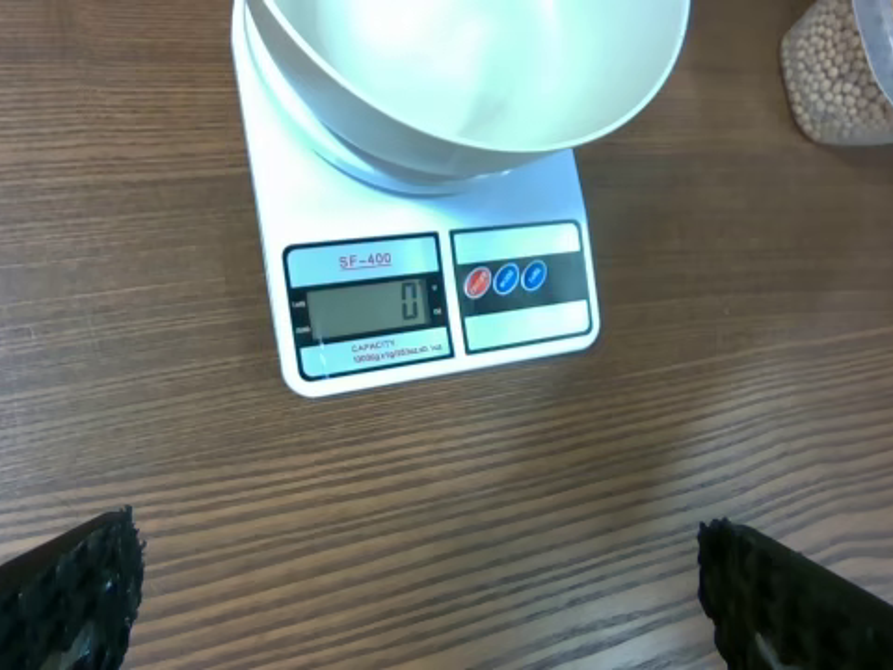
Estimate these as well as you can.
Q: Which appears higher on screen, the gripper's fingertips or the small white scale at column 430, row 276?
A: the small white scale at column 430, row 276
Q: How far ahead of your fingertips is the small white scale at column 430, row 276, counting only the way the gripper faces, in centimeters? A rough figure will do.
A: 18 cm
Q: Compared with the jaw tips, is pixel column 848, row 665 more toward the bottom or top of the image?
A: bottom
